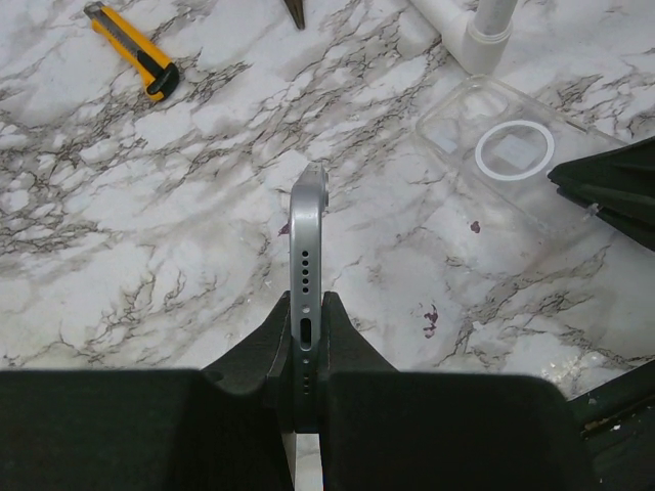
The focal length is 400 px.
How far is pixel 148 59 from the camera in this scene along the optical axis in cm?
37.5

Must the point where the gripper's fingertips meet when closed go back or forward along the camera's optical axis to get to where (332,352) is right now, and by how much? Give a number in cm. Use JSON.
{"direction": "back", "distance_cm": 6.1}

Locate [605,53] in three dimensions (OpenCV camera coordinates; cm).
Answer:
(23.3, -16.7, 33.6)

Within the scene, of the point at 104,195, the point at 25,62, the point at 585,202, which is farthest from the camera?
the point at 25,62

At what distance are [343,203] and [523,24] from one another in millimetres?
229

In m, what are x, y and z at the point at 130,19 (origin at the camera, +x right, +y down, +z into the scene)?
(-0.210, -0.242, 0.415)

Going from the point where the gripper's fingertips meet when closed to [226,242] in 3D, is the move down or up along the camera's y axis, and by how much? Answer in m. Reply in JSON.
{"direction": "up", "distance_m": 0.025}

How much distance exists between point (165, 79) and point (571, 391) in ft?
1.396

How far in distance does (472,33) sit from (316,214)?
0.931ft

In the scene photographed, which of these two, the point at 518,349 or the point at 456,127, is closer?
the point at 518,349

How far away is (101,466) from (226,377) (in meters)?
0.045

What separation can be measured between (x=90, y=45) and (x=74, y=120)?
0.286ft

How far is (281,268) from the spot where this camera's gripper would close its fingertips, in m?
0.182

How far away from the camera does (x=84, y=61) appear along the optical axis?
0.409 meters

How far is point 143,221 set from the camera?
356 mm

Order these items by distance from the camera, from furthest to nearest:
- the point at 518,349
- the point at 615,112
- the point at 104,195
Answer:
1. the point at 104,195
2. the point at 615,112
3. the point at 518,349

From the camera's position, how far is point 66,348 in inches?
13.24

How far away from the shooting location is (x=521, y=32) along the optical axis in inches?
13.84

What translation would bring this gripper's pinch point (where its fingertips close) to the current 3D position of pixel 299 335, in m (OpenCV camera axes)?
(-0.001, 0.003, -0.046)

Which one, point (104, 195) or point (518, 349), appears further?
point (104, 195)

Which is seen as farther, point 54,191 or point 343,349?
point 54,191

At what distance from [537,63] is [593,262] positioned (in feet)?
0.579

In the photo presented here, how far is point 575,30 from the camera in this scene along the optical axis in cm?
34.5

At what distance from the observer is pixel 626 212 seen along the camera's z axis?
0.752 feet

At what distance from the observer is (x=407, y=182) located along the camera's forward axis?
332mm

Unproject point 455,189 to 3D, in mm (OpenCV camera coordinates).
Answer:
(101, -49, 325)

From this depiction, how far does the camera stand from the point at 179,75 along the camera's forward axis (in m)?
0.389
